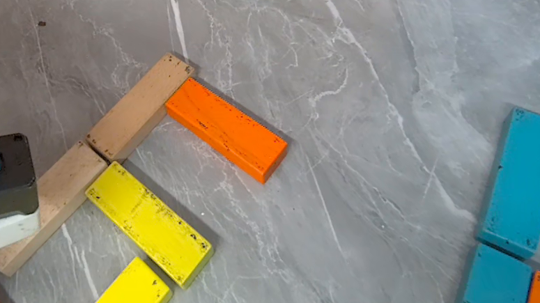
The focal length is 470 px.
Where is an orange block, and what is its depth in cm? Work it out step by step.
Position in the image: (242, 140)
Opposite edges: (175, 93), (277, 164)
Span in pixels = √((277 − 175)² + (164 − 93)²) = 124 px
Physical span ≈ 9.1 cm
Distance from the camera = focal length × physical span / span in pixels = 470 × 9.1 / 124 = 34.5 cm
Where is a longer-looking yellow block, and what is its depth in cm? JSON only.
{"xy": [135, 297], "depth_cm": 27.7}
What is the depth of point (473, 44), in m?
0.362
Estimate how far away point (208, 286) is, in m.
0.290
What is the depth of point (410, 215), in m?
0.300
